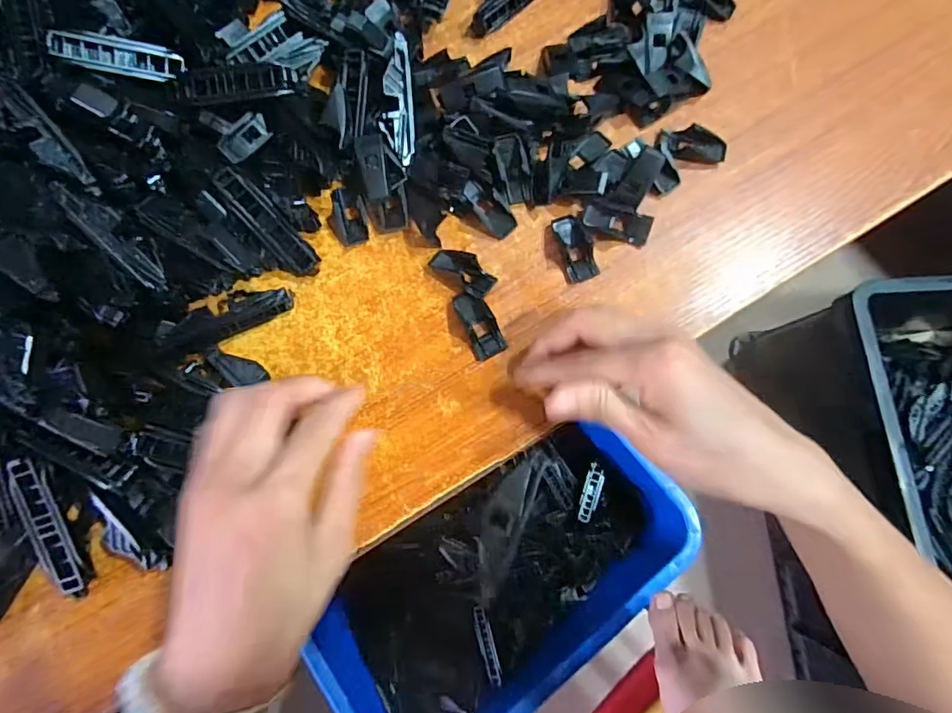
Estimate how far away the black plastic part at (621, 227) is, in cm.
31.8
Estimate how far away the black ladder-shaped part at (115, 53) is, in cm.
31.2
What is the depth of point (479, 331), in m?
0.303
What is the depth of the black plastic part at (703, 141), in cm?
33.1
